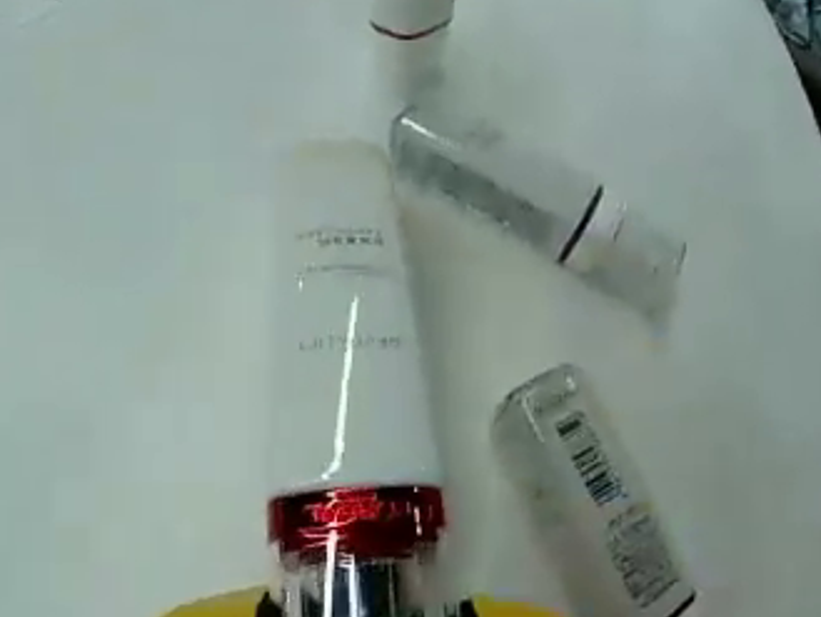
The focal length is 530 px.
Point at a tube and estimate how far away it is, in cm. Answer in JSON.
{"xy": [353, 460], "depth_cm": 11.1}
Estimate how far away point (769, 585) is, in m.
0.138
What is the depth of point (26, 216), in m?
0.192
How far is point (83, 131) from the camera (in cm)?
21.5
